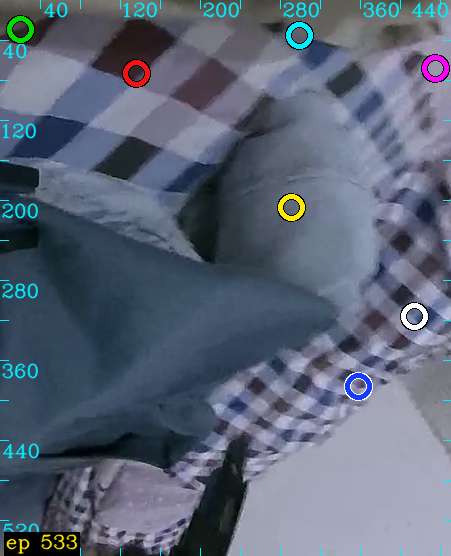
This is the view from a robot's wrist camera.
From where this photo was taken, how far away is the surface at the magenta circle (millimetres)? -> 311 mm
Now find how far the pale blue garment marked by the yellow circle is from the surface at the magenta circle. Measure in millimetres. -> 206 mm
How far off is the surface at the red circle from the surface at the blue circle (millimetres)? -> 596 mm
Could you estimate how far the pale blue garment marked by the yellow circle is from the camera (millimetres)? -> 222 mm
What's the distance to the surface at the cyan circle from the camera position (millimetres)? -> 188 mm
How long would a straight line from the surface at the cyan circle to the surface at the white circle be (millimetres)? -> 447 mm
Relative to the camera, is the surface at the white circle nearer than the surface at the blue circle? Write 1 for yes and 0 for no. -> 1
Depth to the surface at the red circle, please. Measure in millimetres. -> 154 mm
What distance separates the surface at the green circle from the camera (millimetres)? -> 106 mm
